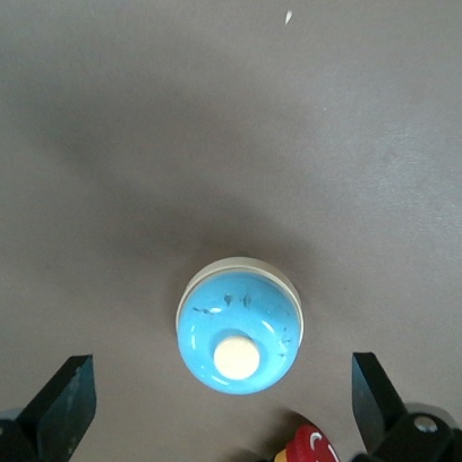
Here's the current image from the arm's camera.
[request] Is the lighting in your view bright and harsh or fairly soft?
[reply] Fairly soft, with blurry shadows
[request] In the real world, how wide is the blue bell at (239, 325)?
[reply] 5.9 cm
[request] Estimate how far from the lens the blue bell at (239, 325) is.
[reply] 19.1 cm
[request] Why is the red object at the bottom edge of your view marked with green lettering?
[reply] The markings visible on the red object are white, not green.
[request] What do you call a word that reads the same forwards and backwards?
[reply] A palindrome
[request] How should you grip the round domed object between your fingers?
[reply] Gently, around its sides
